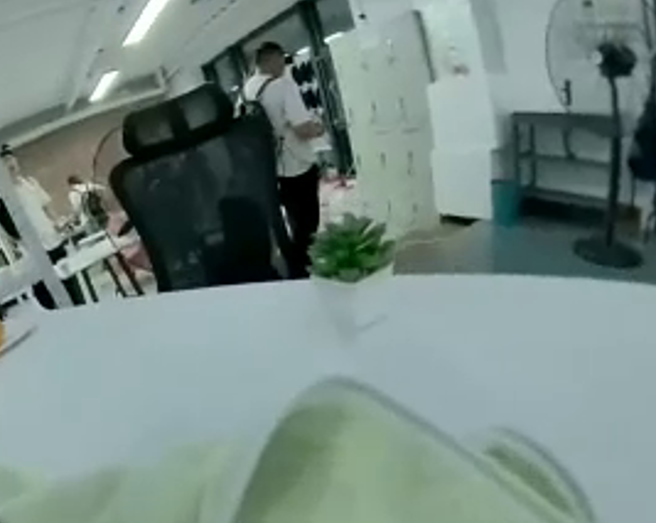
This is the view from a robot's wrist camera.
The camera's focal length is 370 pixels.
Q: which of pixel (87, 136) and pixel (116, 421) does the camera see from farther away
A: pixel (87, 136)
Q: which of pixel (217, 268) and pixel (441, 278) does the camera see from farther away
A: pixel (217, 268)
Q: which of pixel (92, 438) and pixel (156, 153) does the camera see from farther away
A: pixel (156, 153)
